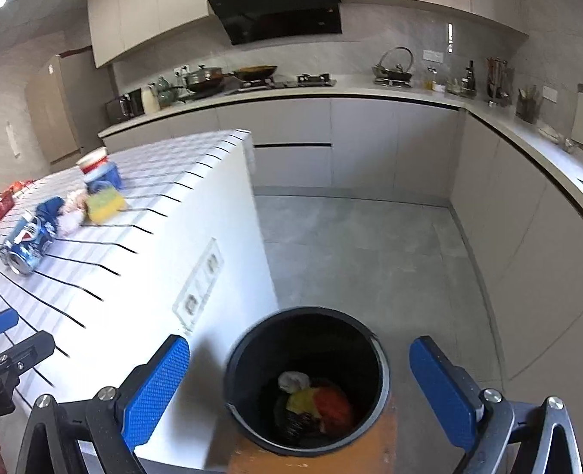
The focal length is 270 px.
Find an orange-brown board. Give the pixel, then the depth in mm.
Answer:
(317, 469), 379 mm

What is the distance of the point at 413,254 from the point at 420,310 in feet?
1.27

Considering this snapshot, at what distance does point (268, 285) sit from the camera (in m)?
0.92

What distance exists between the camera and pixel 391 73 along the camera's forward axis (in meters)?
1.45

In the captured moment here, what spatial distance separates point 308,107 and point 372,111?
394mm

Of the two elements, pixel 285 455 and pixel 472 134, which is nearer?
pixel 285 455

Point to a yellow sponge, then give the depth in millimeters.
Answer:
(103,205), 345 millimeters

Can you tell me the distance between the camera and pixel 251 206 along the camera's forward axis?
72.7 cm

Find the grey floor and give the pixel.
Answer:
(359,244)

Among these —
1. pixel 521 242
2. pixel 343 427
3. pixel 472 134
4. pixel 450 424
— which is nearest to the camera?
pixel 450 424

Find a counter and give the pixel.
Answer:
(532,169)

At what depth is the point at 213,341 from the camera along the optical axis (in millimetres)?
535

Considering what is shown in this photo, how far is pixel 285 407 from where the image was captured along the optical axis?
0.49m

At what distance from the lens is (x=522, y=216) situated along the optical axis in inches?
29.85

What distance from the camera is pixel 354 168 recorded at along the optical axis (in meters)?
1.73

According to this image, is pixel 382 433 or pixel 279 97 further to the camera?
pixel 279 97

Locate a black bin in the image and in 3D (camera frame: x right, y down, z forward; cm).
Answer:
(252,351), at (-6.5, 18.5, 39.9)

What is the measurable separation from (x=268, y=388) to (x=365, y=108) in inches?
60.64

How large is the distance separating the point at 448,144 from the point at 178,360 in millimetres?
1822

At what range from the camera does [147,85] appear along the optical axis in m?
1.62

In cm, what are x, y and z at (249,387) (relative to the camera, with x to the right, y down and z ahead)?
(-7.4, 25.4, 39.6)

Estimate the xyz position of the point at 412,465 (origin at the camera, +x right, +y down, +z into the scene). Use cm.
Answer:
(43.1, 79.8, 59.8)

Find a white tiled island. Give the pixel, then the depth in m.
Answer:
(124, 273), 0.269 m
